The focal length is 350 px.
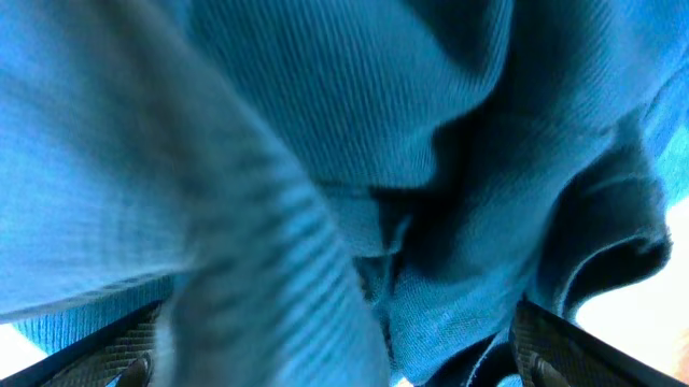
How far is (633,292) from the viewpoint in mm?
237

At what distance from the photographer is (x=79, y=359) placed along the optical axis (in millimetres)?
63

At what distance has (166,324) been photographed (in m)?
0.091

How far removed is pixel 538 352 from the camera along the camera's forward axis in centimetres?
8.2

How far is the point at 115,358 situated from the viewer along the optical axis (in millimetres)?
72

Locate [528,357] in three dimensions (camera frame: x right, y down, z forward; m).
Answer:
(0.046, 0.041, 0.087)

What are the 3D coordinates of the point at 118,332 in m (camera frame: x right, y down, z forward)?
(-0.048, 0.030, 0.074)

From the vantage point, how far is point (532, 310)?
3.38 inches

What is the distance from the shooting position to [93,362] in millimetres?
66

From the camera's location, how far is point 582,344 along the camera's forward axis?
6.8 centimetres

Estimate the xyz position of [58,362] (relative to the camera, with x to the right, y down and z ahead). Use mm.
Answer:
(-51, 30, 62)

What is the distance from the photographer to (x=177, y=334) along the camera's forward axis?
9.6 centimetres
